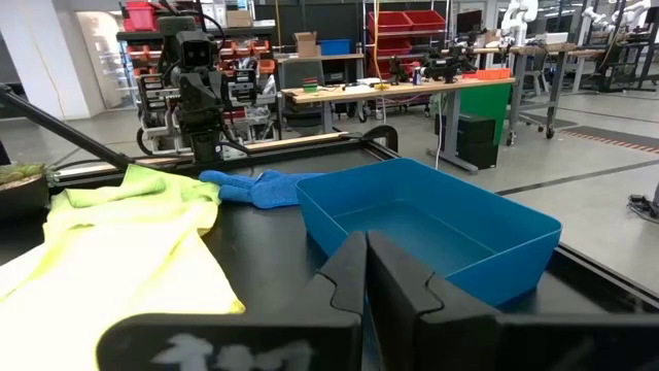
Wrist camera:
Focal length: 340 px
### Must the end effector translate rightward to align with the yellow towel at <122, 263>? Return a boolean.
False

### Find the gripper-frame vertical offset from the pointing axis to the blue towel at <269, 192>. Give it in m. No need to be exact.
Down: 0.14 m.

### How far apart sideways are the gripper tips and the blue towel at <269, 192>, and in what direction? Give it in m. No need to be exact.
Left: 0.11 m.

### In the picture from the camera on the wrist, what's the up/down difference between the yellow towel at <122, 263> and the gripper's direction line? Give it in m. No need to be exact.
Down: 0.16 m.

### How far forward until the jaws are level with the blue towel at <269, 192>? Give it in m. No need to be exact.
About 0.40 m.

